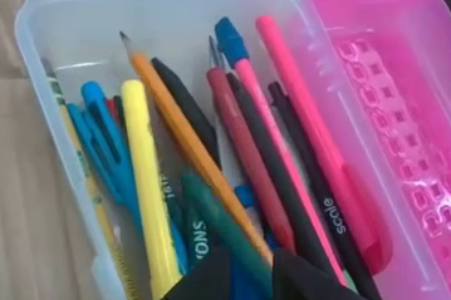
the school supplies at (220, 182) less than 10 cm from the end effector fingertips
yes
